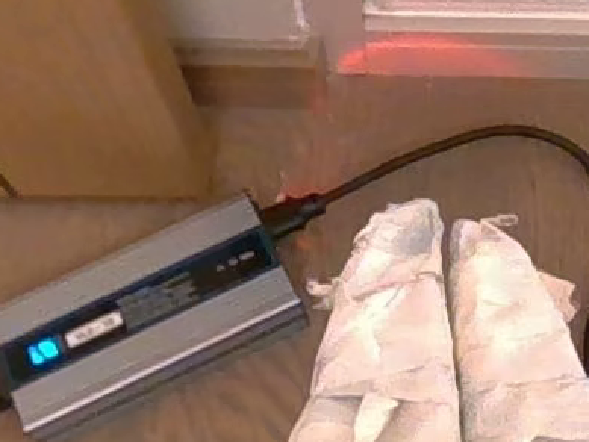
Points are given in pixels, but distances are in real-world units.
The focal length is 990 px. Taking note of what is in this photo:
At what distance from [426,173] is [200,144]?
191mm

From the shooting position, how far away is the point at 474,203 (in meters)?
0.80

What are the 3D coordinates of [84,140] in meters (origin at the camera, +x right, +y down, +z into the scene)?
(-0.157, -0.059, 0.748)

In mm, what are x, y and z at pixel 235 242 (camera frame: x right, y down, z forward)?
(-46, 18, 770)

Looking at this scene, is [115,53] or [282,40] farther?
[282,40]

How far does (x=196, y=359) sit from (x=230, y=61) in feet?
0.86

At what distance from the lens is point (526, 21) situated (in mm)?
817

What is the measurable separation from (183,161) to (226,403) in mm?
192

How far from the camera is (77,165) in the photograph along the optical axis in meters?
0.79

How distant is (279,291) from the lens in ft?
2.46

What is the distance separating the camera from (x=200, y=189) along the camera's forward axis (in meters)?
0.82

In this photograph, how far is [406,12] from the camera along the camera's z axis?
827 mm

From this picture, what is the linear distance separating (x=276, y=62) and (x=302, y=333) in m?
0.23

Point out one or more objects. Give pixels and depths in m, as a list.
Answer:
- grey power adapter (150, 314): 0.752 m

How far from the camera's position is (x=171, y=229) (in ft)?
2.56

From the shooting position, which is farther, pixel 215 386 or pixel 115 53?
pixel 215 386

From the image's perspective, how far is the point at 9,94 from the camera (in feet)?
2.28
